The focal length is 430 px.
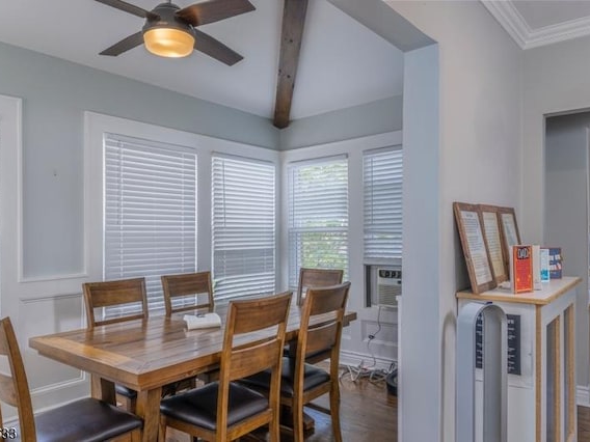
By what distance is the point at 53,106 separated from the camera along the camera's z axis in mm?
3119

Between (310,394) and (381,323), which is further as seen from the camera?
(381,323)

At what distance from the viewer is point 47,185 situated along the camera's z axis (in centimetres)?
307

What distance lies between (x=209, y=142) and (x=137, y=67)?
3.12ft

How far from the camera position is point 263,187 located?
4815mm

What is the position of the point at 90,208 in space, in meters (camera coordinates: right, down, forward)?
(-1.55, -0.10, 3.28)

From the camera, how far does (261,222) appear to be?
4.78m

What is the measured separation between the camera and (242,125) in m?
4.56

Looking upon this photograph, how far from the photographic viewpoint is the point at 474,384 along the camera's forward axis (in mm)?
1815

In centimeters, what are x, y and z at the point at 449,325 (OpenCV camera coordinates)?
(74, 50, 209)

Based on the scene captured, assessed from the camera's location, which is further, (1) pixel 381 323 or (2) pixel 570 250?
(1) pixel 381 323

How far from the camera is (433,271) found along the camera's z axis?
2.02 metres

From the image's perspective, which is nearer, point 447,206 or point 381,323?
point 447,206

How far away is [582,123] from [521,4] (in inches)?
48.4

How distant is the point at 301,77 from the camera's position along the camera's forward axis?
422 centimetres

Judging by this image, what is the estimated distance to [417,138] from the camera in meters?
2.11

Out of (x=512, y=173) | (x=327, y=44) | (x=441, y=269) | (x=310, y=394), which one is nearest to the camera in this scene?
(x=441, y=269)

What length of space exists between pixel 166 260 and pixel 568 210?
3.35 metres

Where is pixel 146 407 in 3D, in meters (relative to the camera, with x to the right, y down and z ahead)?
(-0.65, 0.82, 1.90)

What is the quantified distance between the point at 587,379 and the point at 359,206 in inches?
90.0

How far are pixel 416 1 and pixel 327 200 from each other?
2.76 metres

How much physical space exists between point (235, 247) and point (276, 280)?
73cm

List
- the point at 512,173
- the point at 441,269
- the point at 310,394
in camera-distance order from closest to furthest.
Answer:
the point at 441,269, the point at 310,394, the point at 512,173
